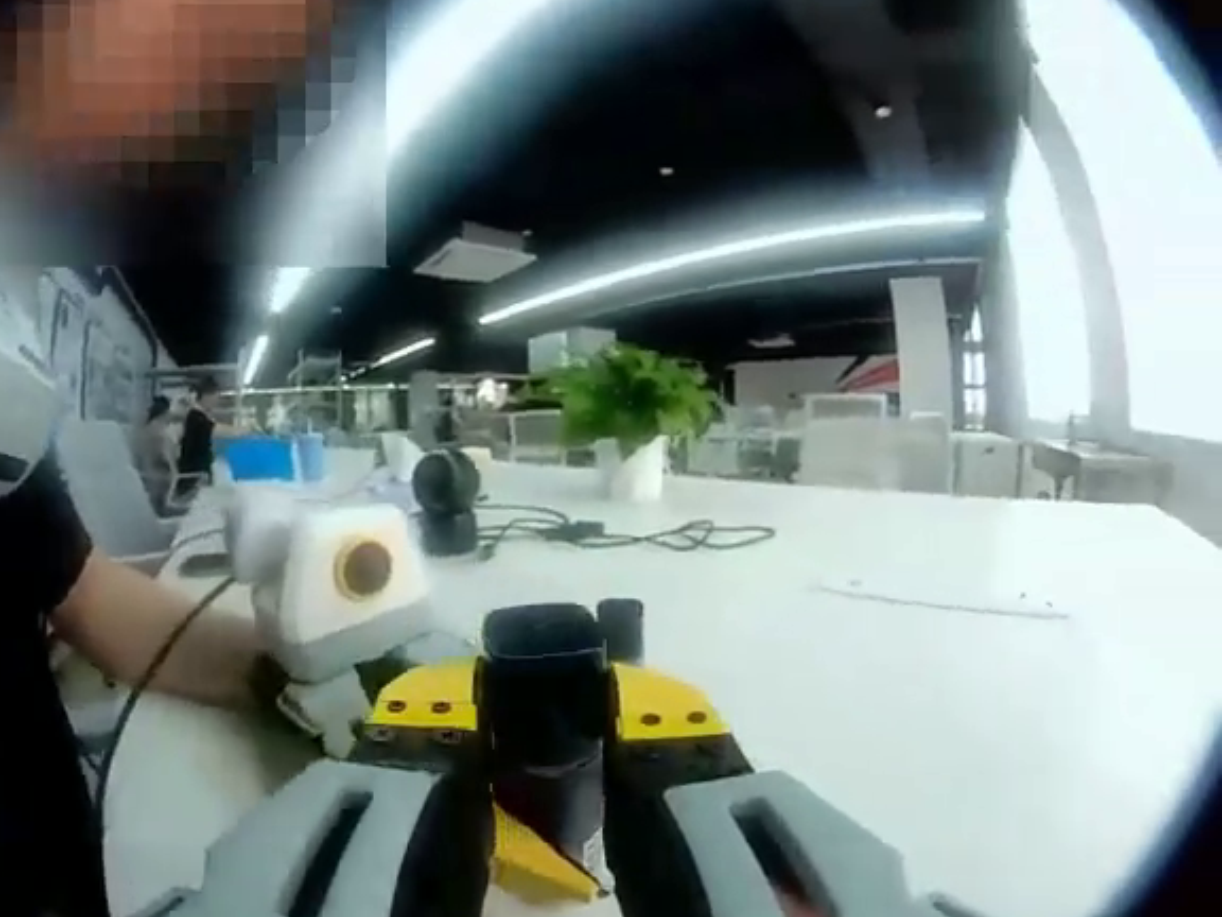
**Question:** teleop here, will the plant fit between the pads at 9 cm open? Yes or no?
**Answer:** No.

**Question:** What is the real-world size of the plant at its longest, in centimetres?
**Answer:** 31.2 cm.

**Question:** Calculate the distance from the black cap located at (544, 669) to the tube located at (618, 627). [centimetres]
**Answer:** 12.7 cm.

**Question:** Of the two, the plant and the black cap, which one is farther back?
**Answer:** The plant.

